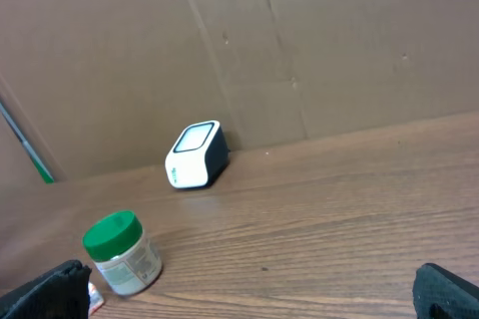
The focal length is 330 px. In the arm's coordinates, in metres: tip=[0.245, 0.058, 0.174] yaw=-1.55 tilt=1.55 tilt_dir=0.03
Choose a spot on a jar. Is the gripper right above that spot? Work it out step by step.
Jar: at (118, 246)
Going straight down, the gripper lands: below the image
Gap right in the image ≈ -0.209 m
Gap up in the image ≈ 0.215 m
Image right, in the arm's axes = (cos(yaw), sin(yaw)) = (cos(-1.55), sin(-1.55)) = (0.021, -1.000)
Image up, in the arm's axes = (-sin(yaw), cos(yaw)) = (1.000, 0.021)
Move = gap right × image right + gap up × image up = -0.209 × (0.021, -1.000) + 0.215 × (1.000, 0.021) = (0.211, 0.214) m
New position = tip + move = (0.245, 0.058) + (0.211, 0.214) = (0.456, 0.272) m
Distance to move = √(0.211² + 0.214²) = 0.301 m
Lined up (within 0.02 m)? 0.301 ≥ 0.02, so no
